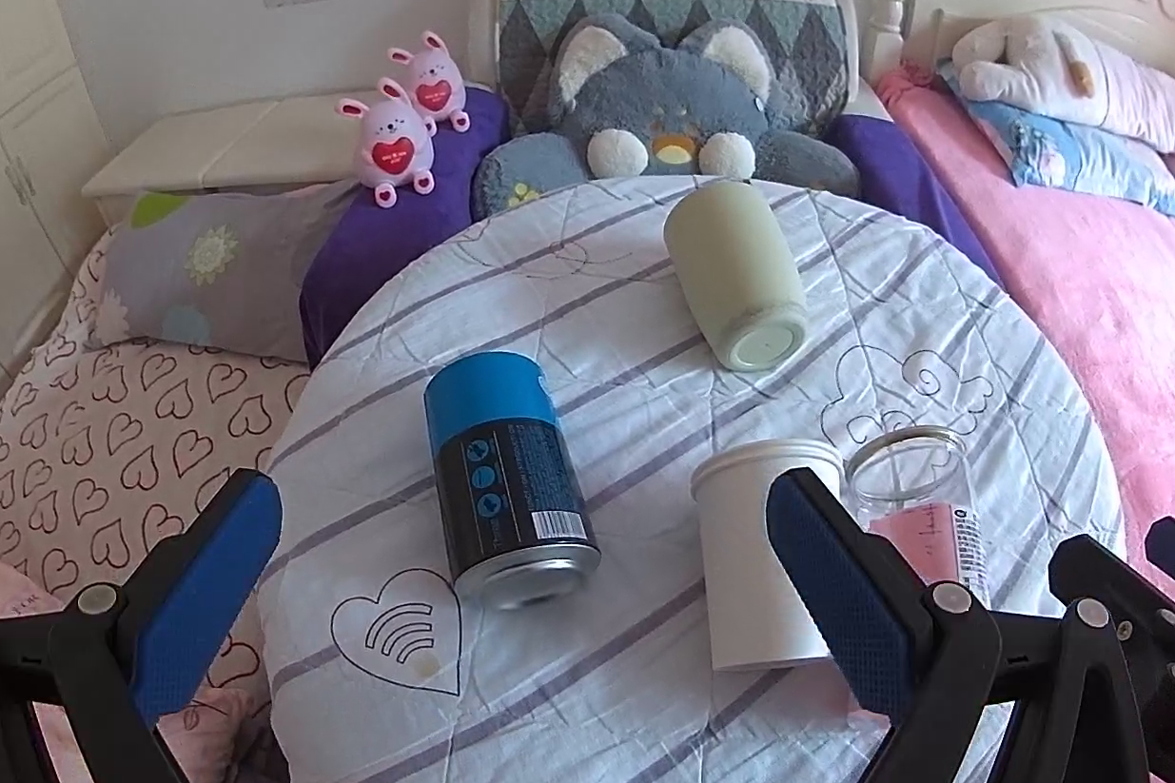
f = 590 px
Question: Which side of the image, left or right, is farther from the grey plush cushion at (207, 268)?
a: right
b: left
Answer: a: right

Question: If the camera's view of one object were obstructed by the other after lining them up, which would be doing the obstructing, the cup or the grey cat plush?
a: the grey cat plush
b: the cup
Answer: b: the cup

